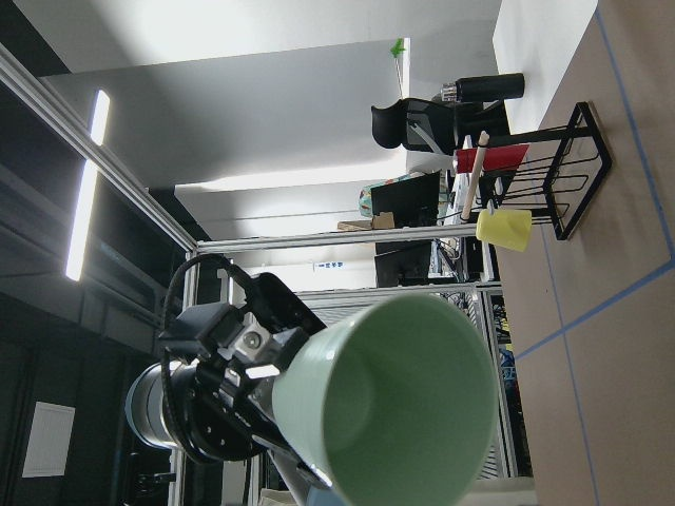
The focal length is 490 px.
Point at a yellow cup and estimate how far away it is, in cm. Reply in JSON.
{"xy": [507, 227], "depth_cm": 85.2}
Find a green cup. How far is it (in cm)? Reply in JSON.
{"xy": [385, 401], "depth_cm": 28.0}
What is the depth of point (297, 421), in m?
0.207
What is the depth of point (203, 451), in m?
0.387
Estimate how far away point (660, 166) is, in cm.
59.3
